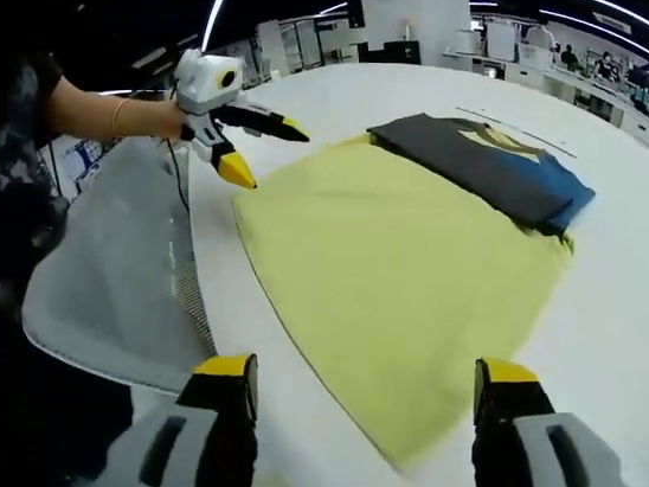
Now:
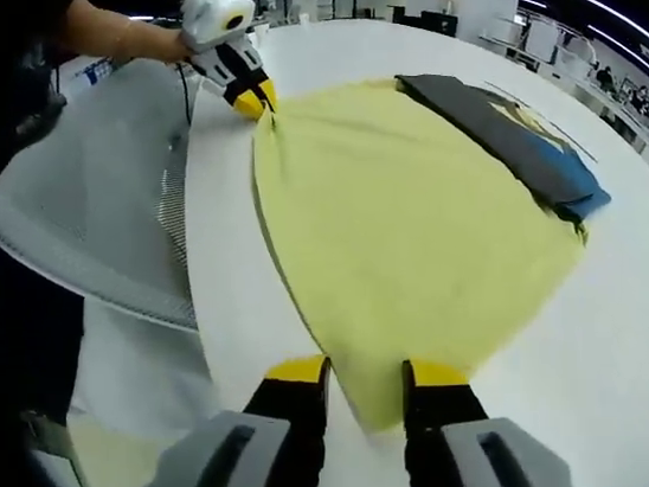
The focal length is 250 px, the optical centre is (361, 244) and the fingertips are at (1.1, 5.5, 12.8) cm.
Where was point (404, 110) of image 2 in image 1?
[380, 165]
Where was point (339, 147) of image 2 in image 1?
[326, 219]
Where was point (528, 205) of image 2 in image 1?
[509, 232]
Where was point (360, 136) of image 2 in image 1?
[344, 204]
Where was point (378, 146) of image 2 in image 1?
[361, 211]
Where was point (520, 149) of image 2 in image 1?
[495, 176]
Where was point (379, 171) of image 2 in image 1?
[365, 236]
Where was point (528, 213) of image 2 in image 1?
[509, 240]
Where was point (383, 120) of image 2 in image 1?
[362, 180]
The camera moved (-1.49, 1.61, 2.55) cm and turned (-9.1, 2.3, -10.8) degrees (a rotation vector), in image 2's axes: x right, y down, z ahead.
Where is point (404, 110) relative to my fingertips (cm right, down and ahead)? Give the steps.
Same point in image 1: (380, 165)
Lens distortion: too large to triangulate
Depth ≈ 26.7 cm
Right of the camera ≈ 5.1 cm
Down from the camera ≈ -16.1 cm
From the fingertips = (right, down, depth) − fingertips = (5.1, -16.1, 26.7) − (1.1, 5.5, 12.8) = (4.0, -21.6, 13.9) cm
Is that point where the fingertips would close? no
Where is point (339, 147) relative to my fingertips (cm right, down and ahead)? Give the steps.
Same point in image 1: (326, 219)
Lens distortion: too large to triangulate
Depth ≈ 21.6 cm
Right of the camera ≈ -2.1 cm
Down from the camera ≈ -8.9 cm
From the fingertips = (right, down, depth) − fingertips = (-2.1, -8.9, 21.6) − (1.1, 5.5, 12.8) = (-3.2, -14.4, 8.8) cm
Is that point where the fingertips would close? no
